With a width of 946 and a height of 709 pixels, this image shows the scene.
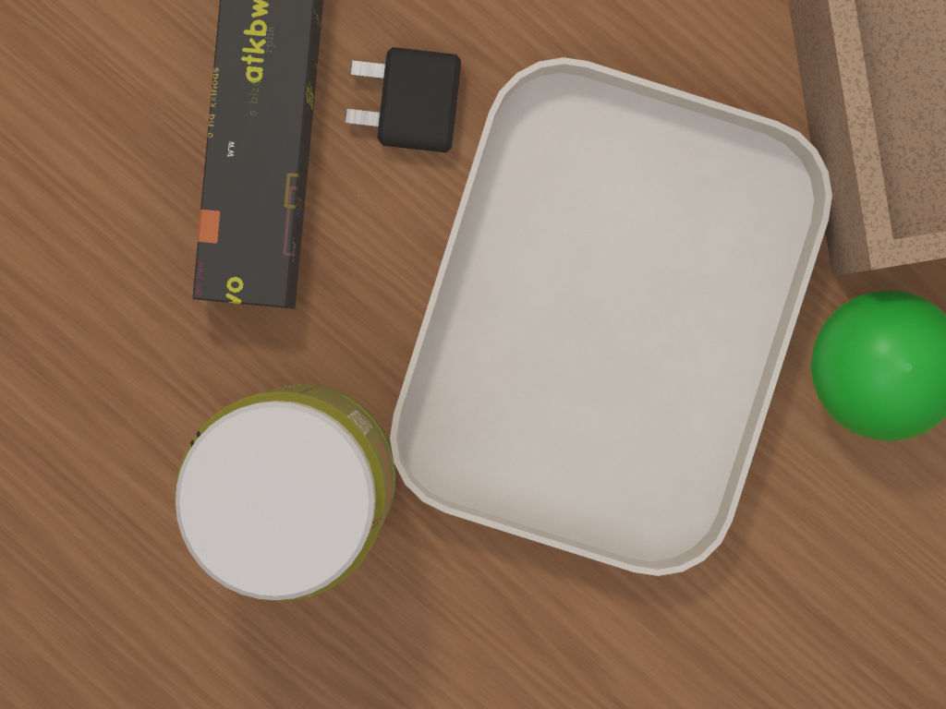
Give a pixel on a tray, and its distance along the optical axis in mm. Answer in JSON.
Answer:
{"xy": [611, 317], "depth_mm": 758}

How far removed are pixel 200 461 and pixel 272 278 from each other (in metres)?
0.114

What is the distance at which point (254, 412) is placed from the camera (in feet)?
2.100

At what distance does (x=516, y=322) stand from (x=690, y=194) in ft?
0.325

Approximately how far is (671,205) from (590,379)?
8.8 cm

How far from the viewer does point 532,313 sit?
758 millimetres

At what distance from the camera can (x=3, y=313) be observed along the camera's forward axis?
29.95 inches

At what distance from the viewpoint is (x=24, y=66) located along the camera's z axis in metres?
0.759

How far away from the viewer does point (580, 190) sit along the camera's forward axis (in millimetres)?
757

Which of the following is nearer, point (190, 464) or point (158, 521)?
point (190, 464)

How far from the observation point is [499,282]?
75.8 centimetres

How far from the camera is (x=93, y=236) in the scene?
0.760 meters

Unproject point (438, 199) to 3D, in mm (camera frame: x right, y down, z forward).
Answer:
(-16, -71, 760)

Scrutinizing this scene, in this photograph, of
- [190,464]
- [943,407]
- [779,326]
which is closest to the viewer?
[190,464]

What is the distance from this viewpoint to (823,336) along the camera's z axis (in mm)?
721

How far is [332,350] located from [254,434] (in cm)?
12.7

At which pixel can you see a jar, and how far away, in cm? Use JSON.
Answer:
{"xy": [285, 491], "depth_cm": 64.0}

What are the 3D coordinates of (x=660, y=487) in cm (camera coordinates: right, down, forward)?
(8.6, 6.1, 75.9)

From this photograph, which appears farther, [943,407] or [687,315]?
[687,315]
